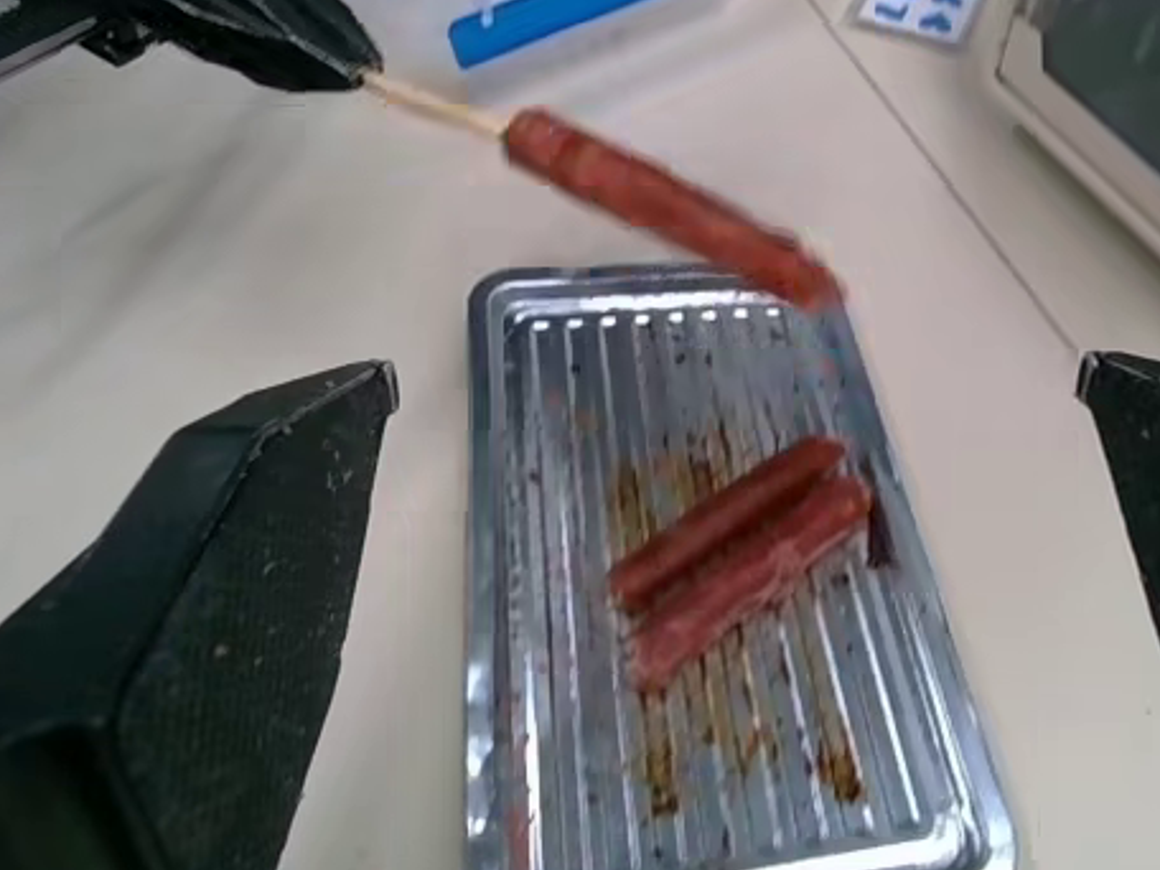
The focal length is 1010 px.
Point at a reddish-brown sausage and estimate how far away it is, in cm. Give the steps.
Location: (754, 576)
Edges: (631, 667), (869, 489)
Span in the image = √((869 − 631)² + (667 − 489)²) = 297 px
Physical span ≈ 9.0 cm
Distance = focal length × physical span ÷ span in the image = 1010 × 9.0 ÷ 297 = 30.6 cm
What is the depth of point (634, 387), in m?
0.346
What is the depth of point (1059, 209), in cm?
43.6
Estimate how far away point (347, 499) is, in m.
0.090
